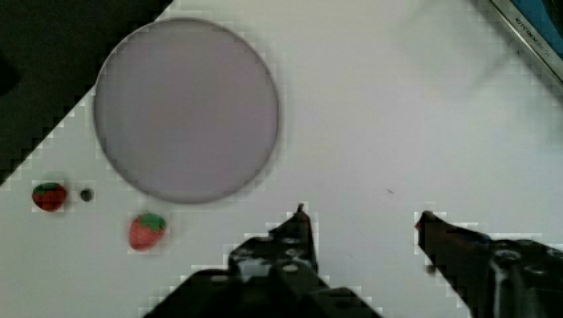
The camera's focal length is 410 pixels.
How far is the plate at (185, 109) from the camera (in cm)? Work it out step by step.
Real size ≈ 23.9 cm
Edges: (94, 123), (278, 97)
Size in the image = √((278 - 94)² + (123 - 97)²) = 186 px
Distance = focal length · real size / size in the image = 410 · 23.9 / 186 = 52.7 cm
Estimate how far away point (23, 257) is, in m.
0.540
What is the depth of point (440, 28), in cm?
56.8
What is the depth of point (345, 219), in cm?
55.5
